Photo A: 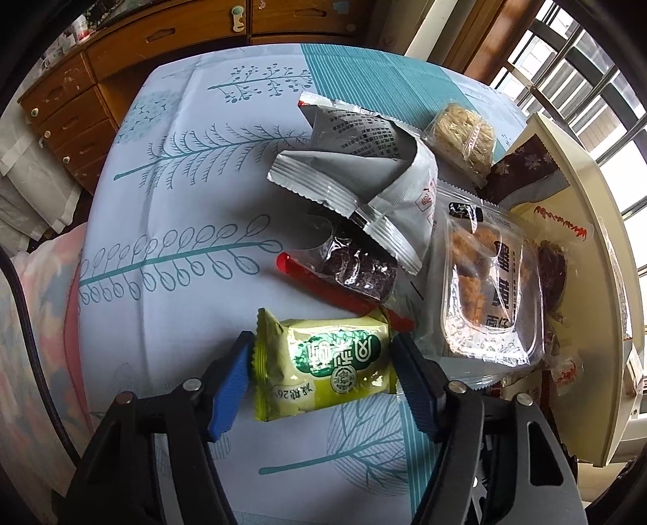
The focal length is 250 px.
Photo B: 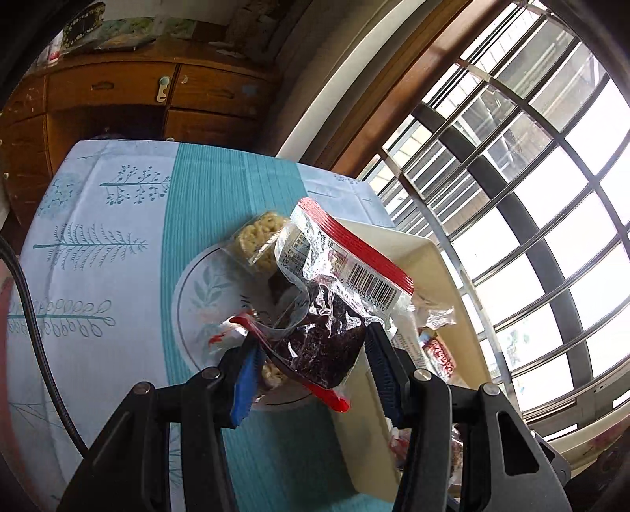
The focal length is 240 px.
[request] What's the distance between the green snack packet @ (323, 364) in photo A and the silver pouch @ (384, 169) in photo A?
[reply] Estimated: 88 mm.
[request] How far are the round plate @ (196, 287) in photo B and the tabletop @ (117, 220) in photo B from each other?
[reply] About 134 mm, straight-line.
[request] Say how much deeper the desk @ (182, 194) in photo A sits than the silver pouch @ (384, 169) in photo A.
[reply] Roughly 43 mm farther from the camera.
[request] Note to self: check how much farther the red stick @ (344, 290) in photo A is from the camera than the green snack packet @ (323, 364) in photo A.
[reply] My estimate is 22 mm.
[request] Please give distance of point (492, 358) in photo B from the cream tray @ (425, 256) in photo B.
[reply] Roughly 302 mm.
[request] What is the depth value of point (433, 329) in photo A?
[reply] Somewhere near 112 mm.
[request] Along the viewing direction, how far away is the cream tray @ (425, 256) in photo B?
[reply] The cream tray @ (425, 256) in photo B sits about 389 mm away.
